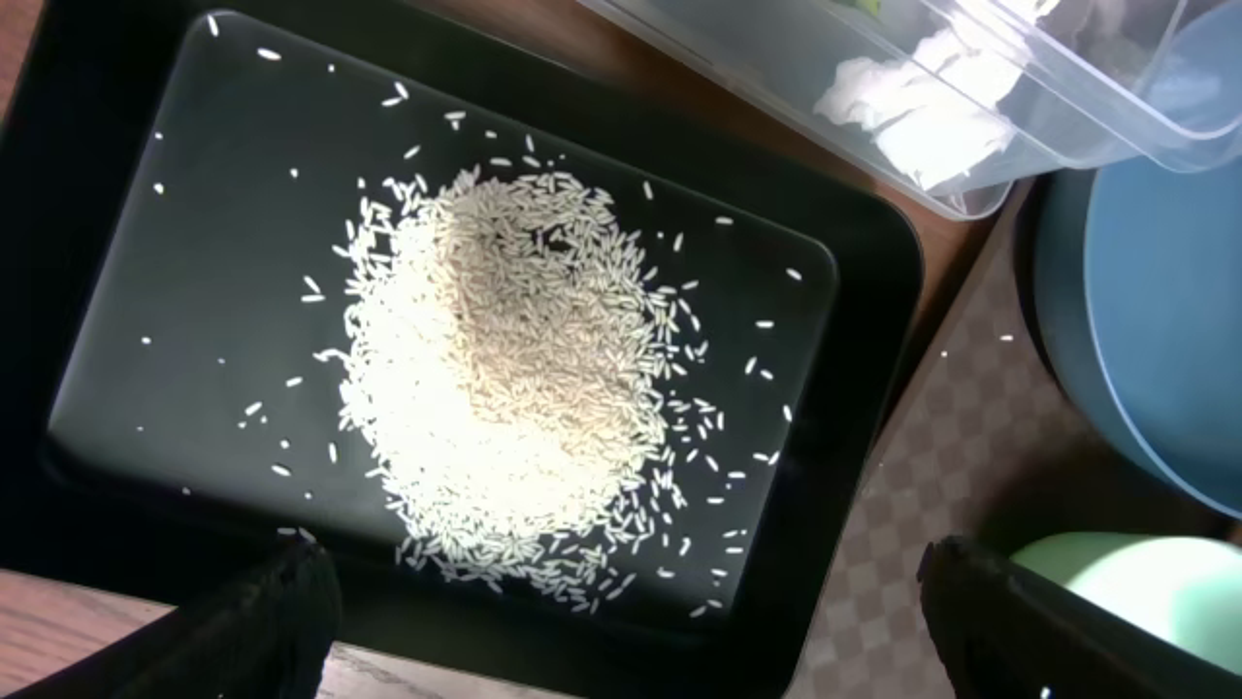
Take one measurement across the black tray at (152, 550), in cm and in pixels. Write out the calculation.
True span ≈ 19.1 cm
Edges: (364, 645), (497, 46)
Span in the image = √((497 − 364)² + (645 − 46)²) = 614 px
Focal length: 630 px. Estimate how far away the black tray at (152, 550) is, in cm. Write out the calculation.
Depth = focal length × true span ÷ span in the image = 630 × 19.1 ÷ 614 = 19.6 cm
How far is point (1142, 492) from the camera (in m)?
0.284
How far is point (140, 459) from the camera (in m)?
0.209
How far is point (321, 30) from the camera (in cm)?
20.8
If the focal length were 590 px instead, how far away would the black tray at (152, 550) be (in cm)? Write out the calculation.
Depth = focal length × true span ÷ span in the image = 590 × 19.1 ÷ 614 = 18.4 cm
